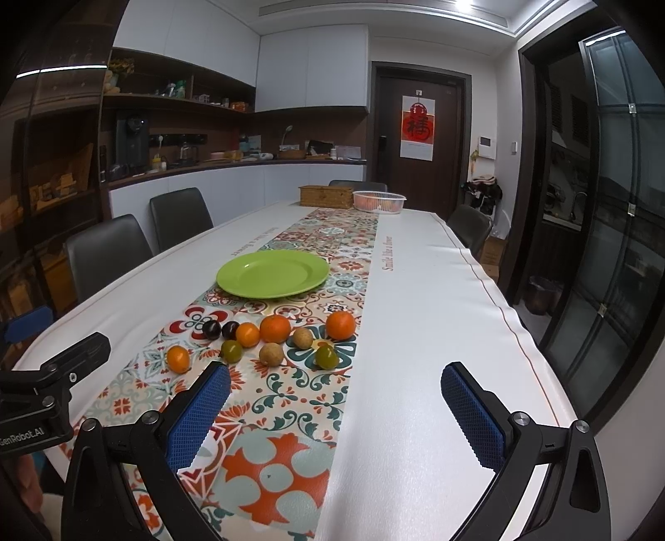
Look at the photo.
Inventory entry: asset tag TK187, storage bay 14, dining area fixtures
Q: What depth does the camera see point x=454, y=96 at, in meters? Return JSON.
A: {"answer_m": 1.83}
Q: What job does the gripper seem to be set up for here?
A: Probably picking up small fruits and putting them on the plate
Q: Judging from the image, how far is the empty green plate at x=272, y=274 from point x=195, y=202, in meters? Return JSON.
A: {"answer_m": 1.06}
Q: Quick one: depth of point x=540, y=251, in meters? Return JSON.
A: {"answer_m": 1.61}
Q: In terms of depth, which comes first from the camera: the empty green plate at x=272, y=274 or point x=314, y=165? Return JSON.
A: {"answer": "empty green plate at x=272, y=274"}
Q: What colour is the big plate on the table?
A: The plate is bright green.
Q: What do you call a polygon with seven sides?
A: A polygon with seven sides is called a heptagon.
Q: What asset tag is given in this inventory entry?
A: TK187
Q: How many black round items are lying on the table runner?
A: Two
